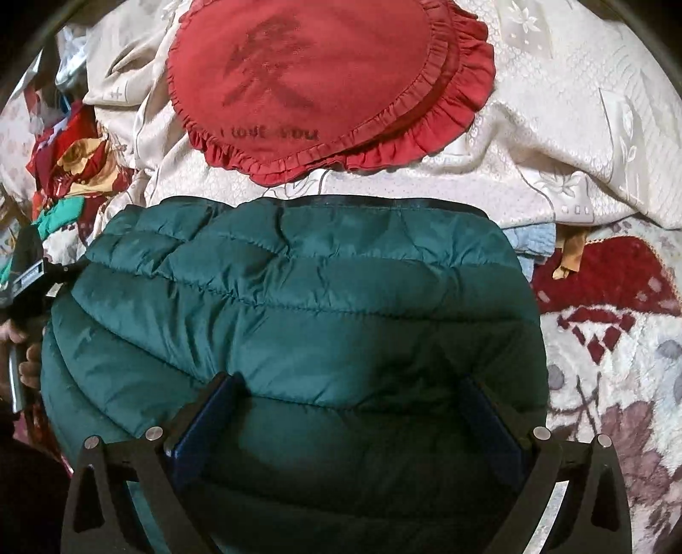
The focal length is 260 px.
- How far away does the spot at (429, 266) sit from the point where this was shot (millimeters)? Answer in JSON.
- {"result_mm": 130}
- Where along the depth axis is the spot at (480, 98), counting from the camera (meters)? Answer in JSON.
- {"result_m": 0.203}
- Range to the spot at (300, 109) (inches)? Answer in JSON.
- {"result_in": 9.0}
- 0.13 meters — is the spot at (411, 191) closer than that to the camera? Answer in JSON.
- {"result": false}
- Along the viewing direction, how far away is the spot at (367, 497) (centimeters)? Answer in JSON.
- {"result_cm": 7.1}
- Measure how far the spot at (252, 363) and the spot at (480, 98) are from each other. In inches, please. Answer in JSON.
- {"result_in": 13.4}
